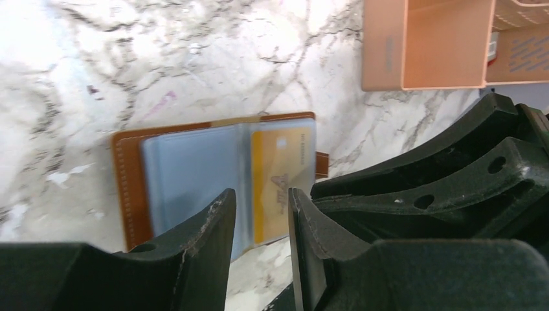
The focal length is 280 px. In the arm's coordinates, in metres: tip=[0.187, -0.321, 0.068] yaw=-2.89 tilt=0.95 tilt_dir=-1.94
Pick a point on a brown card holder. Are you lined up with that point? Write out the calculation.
Brown card holder: at (126, 140)
Going straight down, the gripper lands at: (223, 180)
Offset right in the picture ≈ -0.055 m
Offset up in the picture ≈ 0.028 m
Picture right, in the arm's axes = (cos(yaw), sin(yaw)) = (cos(-2.89), sin(-2.89)) = (-0.969, -0.249)
Picture up, in the arm's axes = (-sin(yaw), cos(yaw)) = (0.249, -0.969)
Move = offset right * picture right + offset up * picture up = -0.055 * (-0.969, -0.249) + 0.028 * (0.249, -0.969) = (0.060, -0.013) m
Goal = tip + move = (0.187, -0.321) + (0.060, -0.013) = (0.247, -0.334) m
Length of the move = sqrt(0.060^2 + (-0.013)^2) = 0.061 m
Lined up (within 0.02 m)? 0.061 >= 0.02, so no
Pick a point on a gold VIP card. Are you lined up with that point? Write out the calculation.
Gold VIP card: at (283, 160)
Going straight down, the gripper lands at: (223, 180)
Offset right in the picture ≈ 0.051 m
Offset up in the picture ≈ 0.007 m
Picture right, in the arm's axes = (cos(yaw), sin(yaw)) = (cos(-2.89), sin(-2.89)) = (-0.969, -0.249)
Picture up, in the arm's axes = (-sin(yaw), cos(yaw)) = (0.249, -0.969)
Move = offset right * picture right + offset up * picture up = 0.051 * (-0.969, -0.249) + 0.007 * (0.249, -0.969) = (-0.048, -0.019) m
Goal = tip + move = (0.187, -0.321) + (-0.048, -0.019) = (0.139, -0.340) m
Length of the move = sqrt((-0.048)^2 + (-0.019)^2) = 0.052 m
Lined up (within 0.02 m)? 0.052 >= 0.02, so no
